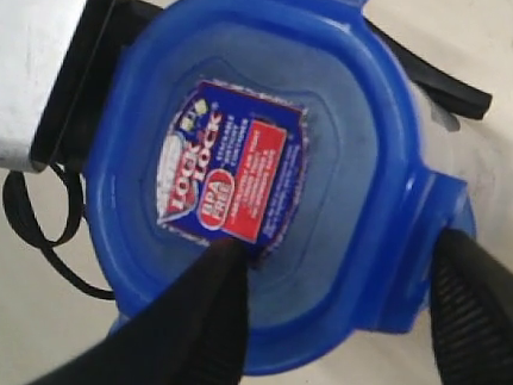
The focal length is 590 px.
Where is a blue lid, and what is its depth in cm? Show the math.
Pixel: (261, 124)
Edge pixels: (89, 208), (414, 107)
Apparent span = √((414 − 89)² + (208 − 107)²) = 340 px
Real span ≈ 7.6 cm
Distance from the camera = focal length × real span ÷ apparent span = 590 × 7.6 ÷ 340 = 13.2 cm
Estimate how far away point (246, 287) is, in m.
0.11
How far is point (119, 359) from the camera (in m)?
0.07
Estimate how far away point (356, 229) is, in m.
0.12
